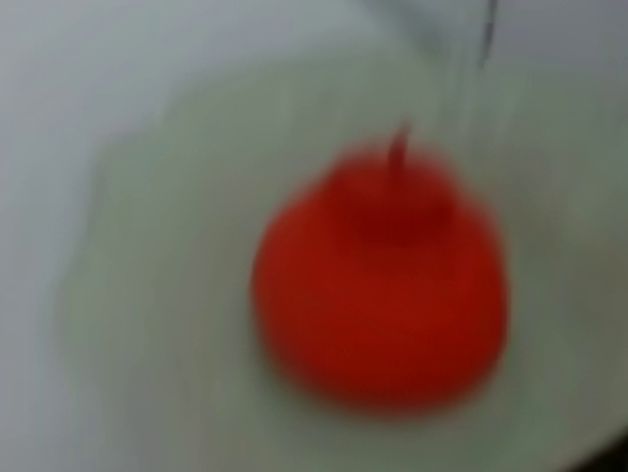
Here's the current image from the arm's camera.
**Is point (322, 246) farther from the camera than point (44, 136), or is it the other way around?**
Point (44, 136).

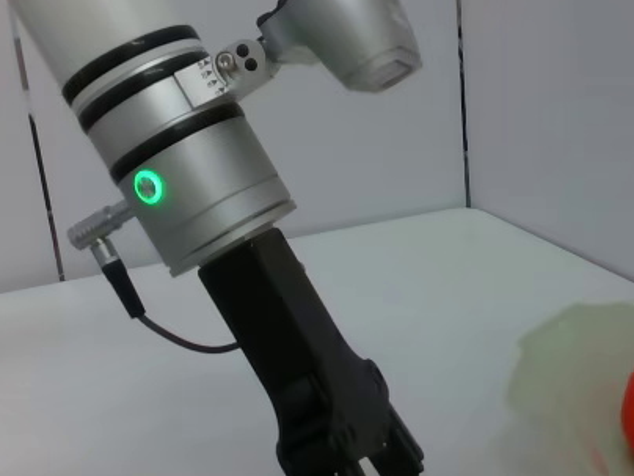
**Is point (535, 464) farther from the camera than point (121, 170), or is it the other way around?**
Point (535, 464).

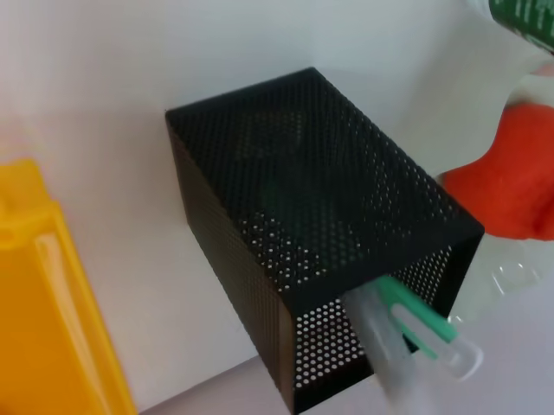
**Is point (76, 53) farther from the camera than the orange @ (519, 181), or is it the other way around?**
The orange @ (519, 181).

